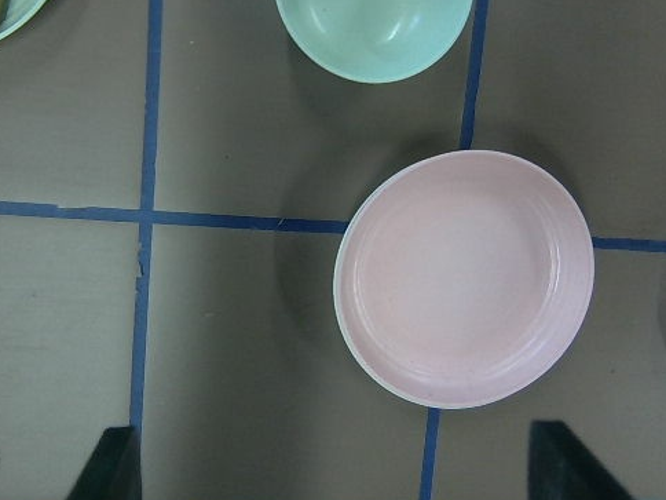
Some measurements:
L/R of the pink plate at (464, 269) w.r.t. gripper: right
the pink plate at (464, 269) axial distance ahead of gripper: 34.5cm
